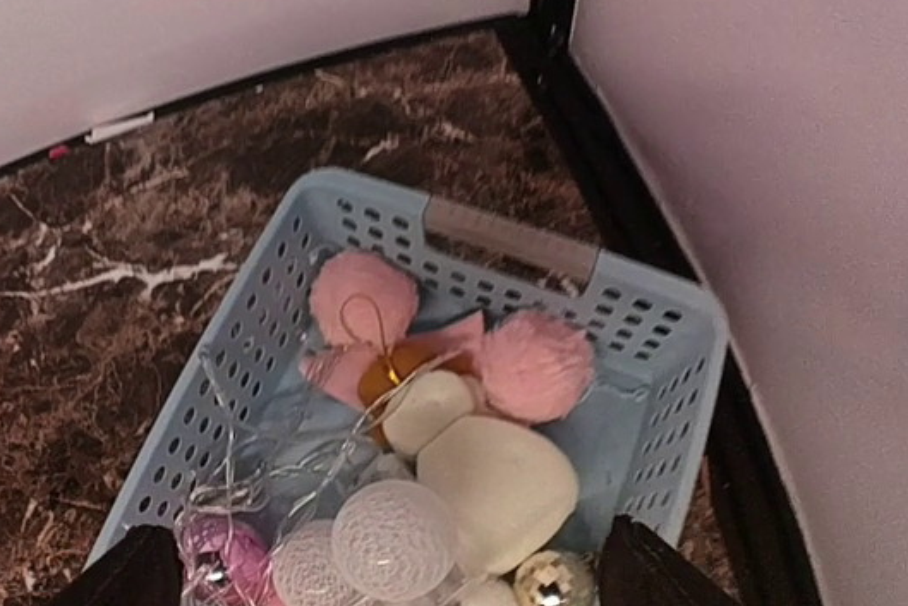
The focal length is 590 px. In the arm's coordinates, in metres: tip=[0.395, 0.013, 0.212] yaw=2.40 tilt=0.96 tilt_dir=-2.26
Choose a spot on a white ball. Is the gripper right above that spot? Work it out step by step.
White ball: at (393, 538)
Going straight down, the gripper lands at: (419, 564)
Error right in the picture: about -0.009 m
Error up in the picture: about 0.010 m
Picture right, in the arm's axes = (cos(yaw), sin(yaw)) = (cos(2.40), sin(2.40)) = (-0.737, 0.675)
Picture up, in the arm's axes = (-sin(yaw), cos(yaw)) = (-0.675, -0.737)
Move = error right * picture right + error up * picture up = -0.009 * (-0.737, 0.675) + 0.010 * (-0.675, -0.737) = (0.000, -0.013) m
Goal = tip + move = (0.395, 0.013) + (0.000, -0.013) = (0.395, 0.000) m
Length of the move = sqrt(0.000^2 + (-0.013)^2) = 0.013 m
Lined up (within 0.02 m)? 0.013 < 0.02, so yes
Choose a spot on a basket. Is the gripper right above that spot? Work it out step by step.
Basket: at (634, 435)
Going straight down, the gripper lands at: (419, 564)
Error right in the picture: about 0.111 m
Error up in the picture: about 0.058 m
Picture right, in the arm's axes = (cos(yaw), sin(yaw)) = (cos(2.40), sin(2.40)) = (-0.737, 0.675)
Picture up, in the arm's axes = (-sin(yaw), cos(yaw)) = (-0.675, -0.737)
Move = error right * picture right + error up * picture up = 0.111 * (-0.737, 0.675) + 0.058 * (-0.675, -0.737) = (-0.121, 0.032) m
Goal = tip + move = (0.395, 0.013) + (-0.121, 0.032) = (0.274, 0.045) m
Length of the move = sqrt((-0.121)^2 + 0.032^2) = 0.125 m
Lined up (within 0.02 m)? 0.125 >= 0.02, so no
